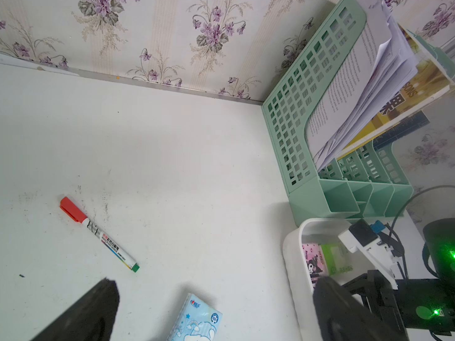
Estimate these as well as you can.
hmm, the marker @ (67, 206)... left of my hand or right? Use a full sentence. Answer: Measured against the claw, the marker @ (67, 206) lies left.
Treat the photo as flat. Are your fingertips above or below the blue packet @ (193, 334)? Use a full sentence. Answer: In the photo, the fingertips are above the blue packet @ (193, 334).
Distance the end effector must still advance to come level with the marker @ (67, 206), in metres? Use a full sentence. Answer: The marker @ (67, 206) lies ahead of the gripper tips, along the gripper axis, by 0.180 m.
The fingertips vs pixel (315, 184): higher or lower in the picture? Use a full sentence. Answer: In the picture, the fingertips appear lower than pixel (315, 184).
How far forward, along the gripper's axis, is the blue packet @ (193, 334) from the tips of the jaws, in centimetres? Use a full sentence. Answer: For the fingertips to be even with the blue packet @ (193, 334), the arm must advance 8.8 cm.
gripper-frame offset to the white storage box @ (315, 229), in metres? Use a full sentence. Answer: The TCP reaches the white storage box @ (315, 229) after a tool-frame translation of 0.189 m right, 0.192 m down and 0.249 m forward.
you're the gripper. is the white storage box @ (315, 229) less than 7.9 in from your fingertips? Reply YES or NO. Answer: NO
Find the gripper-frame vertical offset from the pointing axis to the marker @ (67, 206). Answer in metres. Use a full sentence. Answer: The TCP, moving up or down in the gripper's frame to center on the marker @ (67, 206), needs to go 0.089 m down.
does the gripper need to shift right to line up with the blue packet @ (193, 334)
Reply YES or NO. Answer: NO
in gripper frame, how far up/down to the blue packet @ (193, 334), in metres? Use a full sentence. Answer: For the arm to point straight at the blue packet @ (193, 334), its up/down shift in the end effector's frame is 0.210 m down.
